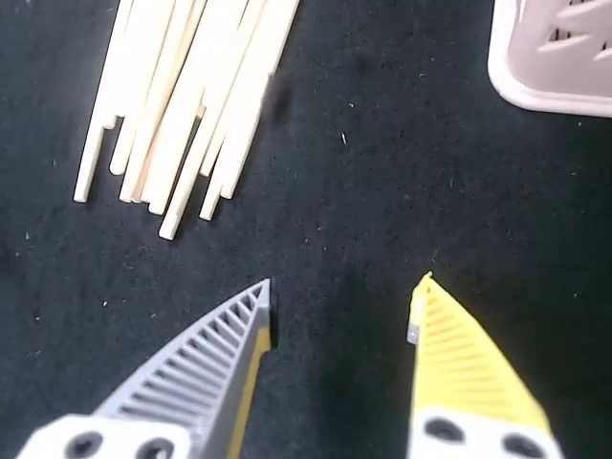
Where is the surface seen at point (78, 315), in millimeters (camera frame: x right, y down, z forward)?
(-84, 35, 170)

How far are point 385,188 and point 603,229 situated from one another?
7.4cm

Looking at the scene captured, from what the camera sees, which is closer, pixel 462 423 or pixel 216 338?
pixel 462 423

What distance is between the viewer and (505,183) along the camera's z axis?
0.157 metres

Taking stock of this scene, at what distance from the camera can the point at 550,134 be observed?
15.9 cm

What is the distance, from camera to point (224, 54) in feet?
0.617

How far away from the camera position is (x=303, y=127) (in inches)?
6.91

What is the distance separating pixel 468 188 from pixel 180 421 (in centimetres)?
12.5

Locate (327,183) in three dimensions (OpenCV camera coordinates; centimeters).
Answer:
(1.2, -1.6, 16.7)

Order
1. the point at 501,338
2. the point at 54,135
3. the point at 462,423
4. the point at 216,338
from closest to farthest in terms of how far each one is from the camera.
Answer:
1. the point at 462,423
2. the point at 216,338
3. the point at 501,338
4. the point at 54,135

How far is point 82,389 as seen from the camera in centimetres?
16.2

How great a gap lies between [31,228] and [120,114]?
0.061 meters

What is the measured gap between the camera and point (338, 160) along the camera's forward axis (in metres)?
0.169

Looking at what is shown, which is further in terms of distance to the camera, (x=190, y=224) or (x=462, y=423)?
(x=190, y=224)

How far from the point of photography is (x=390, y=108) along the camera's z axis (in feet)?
0.564

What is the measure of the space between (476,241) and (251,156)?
0.299ft

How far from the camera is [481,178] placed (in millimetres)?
158

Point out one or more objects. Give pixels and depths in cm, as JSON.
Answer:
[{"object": "chopsticks", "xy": [183, 106], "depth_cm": 18.3}]
